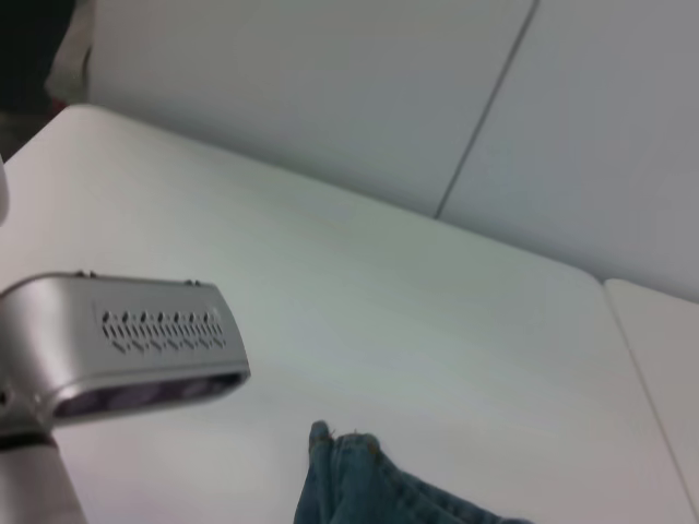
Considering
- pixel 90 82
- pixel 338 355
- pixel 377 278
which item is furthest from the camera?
pixel 90 82

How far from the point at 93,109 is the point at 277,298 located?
0.969 feet

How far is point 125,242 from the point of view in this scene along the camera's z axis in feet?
1.696

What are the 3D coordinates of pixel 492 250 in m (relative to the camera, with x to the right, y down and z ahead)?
(0.143, -0.014, 0.699)

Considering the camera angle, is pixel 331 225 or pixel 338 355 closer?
pixel 338 355

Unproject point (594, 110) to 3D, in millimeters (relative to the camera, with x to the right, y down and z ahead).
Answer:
(234, -151, 657)

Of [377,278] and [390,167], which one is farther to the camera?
[390,167]

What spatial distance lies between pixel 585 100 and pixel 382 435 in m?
0.399

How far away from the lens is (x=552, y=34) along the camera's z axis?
2.036 ft

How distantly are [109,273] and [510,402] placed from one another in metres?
0.319

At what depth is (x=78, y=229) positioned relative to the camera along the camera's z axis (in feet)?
1.678

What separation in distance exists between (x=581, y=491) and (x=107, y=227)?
0.405 m

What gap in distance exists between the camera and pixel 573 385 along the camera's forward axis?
0.564 meters

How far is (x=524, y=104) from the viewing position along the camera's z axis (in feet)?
2.161

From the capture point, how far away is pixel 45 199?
0.527 m

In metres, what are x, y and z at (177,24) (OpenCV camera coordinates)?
(-0.172, -0.230, 0.641)

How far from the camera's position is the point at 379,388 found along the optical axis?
485 millimetres

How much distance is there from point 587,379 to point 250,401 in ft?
1.000

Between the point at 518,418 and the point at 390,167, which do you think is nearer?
the point at 518,418

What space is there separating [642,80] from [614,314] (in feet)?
0.758

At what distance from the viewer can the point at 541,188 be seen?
0.707 m

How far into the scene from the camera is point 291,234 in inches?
23.63

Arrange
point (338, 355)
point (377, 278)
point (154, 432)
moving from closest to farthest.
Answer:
point (154, 432), point (338, 355), point (377, 278)
